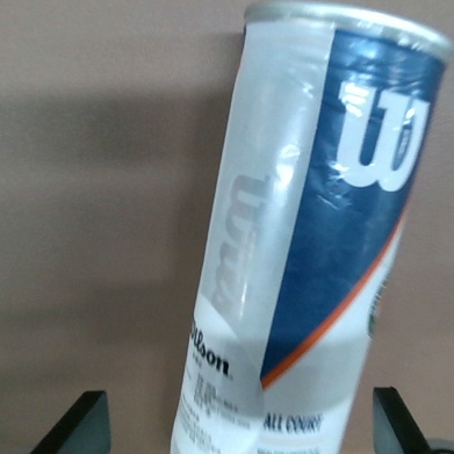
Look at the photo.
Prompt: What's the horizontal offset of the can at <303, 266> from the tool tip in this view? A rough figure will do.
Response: That's 2cm to the right.

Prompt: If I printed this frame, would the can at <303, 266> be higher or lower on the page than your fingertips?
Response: The can at <303, 266> is higher in the frame.

